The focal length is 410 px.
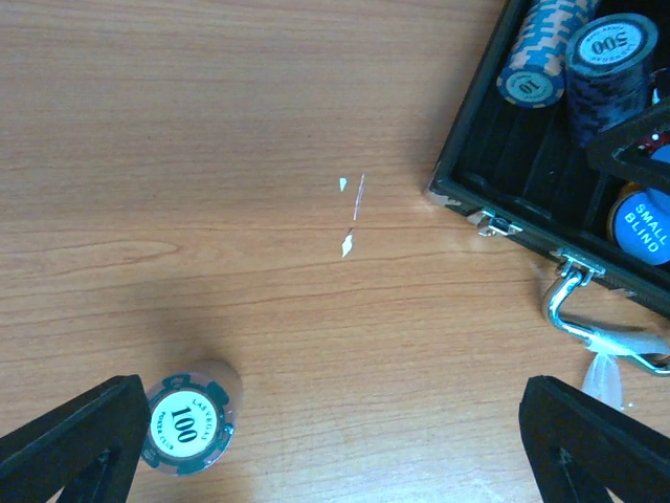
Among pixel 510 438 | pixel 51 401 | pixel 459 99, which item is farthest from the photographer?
pixel 459 99

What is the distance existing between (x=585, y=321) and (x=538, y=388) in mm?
216

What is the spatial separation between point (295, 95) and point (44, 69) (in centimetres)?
14.8

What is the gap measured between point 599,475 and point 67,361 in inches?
9.62

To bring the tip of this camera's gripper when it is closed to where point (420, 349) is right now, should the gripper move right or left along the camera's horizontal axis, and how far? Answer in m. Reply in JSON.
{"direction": "right", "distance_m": 0.054}

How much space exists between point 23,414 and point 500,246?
29.2 centimetres

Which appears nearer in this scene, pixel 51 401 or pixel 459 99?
pixel 51 401

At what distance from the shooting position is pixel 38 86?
237 mm

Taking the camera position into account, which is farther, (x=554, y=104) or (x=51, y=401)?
(x=554, y=104)

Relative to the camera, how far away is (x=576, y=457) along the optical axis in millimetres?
75

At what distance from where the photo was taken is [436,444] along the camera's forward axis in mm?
243

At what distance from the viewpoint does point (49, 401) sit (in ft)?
0.71

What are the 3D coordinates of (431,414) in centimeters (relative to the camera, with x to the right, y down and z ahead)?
(6.1, 9.6, 24.5)

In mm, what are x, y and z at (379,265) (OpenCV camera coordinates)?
(30, 7, 252)

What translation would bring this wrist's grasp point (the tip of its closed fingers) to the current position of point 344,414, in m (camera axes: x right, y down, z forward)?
(0.007, 0.059, 0.143)

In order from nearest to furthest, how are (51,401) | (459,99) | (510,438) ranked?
(51,401) → (510,438) → (459,99)

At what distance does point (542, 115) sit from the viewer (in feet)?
0.89

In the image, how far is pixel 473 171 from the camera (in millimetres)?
255

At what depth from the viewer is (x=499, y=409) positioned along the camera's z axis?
251 mm

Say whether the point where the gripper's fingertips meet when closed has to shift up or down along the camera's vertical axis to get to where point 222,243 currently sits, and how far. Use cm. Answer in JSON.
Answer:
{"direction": "up", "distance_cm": 4.0}

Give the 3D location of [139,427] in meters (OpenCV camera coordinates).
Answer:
(-0.044, 0.040, 0.093)

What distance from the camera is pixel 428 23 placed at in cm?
27.6

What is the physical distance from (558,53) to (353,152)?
13.0 centimetres

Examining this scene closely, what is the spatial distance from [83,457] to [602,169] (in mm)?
240

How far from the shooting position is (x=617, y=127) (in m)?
0.19

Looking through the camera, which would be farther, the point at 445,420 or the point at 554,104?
the point at 554,104

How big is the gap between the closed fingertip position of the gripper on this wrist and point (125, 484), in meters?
0.05
